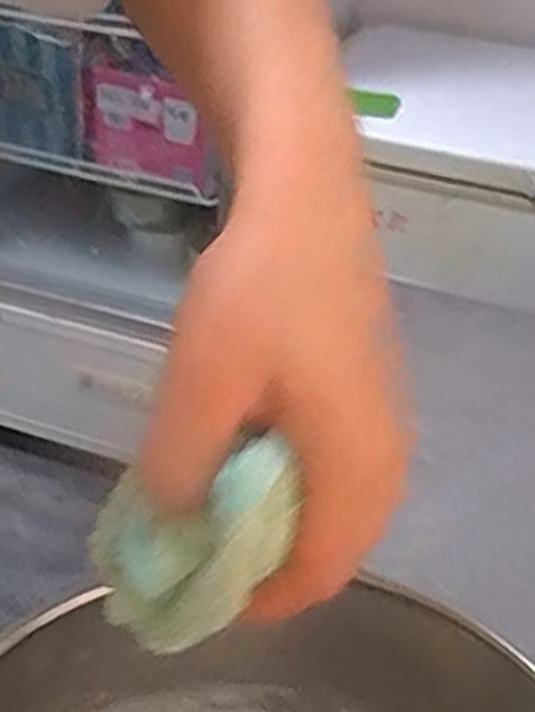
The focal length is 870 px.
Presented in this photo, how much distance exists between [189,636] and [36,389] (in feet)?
4.778

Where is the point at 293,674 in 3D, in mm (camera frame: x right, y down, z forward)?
(11, 137, 363)

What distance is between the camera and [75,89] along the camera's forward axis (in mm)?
1406

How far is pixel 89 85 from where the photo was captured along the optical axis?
1402 millimetres

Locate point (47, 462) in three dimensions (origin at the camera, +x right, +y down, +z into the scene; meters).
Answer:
(-0.438, 0.212, 1.722)

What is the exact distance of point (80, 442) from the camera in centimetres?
165.5

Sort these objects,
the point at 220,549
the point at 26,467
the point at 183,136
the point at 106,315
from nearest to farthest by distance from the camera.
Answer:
the point at 220,549
the point at 183,136
the point at 106,315
the point at 26,467

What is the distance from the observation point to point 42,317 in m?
1.571

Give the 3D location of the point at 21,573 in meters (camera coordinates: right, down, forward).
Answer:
(-0.461, 0.406, 1.597)

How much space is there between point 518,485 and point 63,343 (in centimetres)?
104.3

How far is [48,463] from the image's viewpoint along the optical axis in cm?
172.3

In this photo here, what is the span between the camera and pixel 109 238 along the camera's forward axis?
1619 mm

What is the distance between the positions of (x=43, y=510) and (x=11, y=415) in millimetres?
197

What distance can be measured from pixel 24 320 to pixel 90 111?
394 millimetres

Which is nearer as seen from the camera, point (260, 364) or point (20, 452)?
point (260, 364)

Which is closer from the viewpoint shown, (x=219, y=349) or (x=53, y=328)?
(x=219, y=349)

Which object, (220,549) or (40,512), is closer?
(220,549)

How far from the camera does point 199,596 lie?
0.239 meters

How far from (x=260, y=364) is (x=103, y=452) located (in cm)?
144.9

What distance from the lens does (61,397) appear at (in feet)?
5.314

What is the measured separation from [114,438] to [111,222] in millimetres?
396

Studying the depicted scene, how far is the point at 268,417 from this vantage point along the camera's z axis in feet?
0.791

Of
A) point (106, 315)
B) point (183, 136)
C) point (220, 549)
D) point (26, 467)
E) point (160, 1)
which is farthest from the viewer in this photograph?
point (26, 467)
